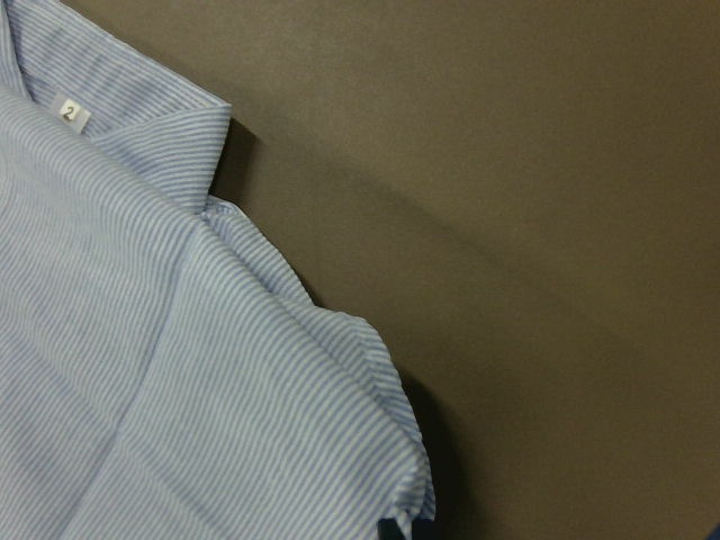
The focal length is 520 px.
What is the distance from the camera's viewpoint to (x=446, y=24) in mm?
211

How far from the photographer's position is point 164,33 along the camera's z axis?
24.6 cm

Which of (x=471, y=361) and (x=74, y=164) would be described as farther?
(x=74, y=164)

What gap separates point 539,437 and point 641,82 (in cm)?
13.4

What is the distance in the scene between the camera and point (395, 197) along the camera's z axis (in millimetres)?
209

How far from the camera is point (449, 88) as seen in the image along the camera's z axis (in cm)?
20.8

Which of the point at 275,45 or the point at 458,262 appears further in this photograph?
the point at 275,45

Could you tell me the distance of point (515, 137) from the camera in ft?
0.66

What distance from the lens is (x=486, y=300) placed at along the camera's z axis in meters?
0.20

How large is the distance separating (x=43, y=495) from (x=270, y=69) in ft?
0.68

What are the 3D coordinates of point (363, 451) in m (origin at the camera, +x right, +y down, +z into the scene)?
(0.001, 0.056, 0.160)

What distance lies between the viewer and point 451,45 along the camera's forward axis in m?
0.21

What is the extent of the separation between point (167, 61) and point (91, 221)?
0.276 ft

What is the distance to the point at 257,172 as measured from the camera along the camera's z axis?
22.6 cm

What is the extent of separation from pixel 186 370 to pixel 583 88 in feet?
0.61

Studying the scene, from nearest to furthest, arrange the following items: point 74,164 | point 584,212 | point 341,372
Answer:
1. point 341,372
2. point 584,212
3. point 74,164

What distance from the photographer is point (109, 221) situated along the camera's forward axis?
0.21 m

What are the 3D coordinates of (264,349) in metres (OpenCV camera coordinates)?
(-0.033, 0.028, 0.179)

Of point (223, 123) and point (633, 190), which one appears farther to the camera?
point (223, 123)

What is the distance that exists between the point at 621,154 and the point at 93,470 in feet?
0.79

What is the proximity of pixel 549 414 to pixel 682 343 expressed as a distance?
2.01 inches

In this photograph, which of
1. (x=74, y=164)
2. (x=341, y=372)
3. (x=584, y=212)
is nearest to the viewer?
(x=341, y=372)

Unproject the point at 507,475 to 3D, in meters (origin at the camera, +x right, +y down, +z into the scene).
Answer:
(0.053, 0.075, 0.188)
